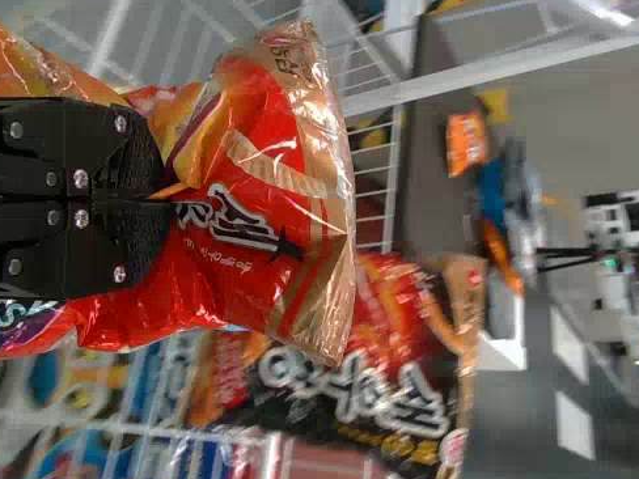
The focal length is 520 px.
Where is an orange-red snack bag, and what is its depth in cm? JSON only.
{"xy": [466, 139], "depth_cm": 147.8}
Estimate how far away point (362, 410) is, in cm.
35.2
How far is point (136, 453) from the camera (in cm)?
41.3
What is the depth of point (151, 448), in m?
0.415
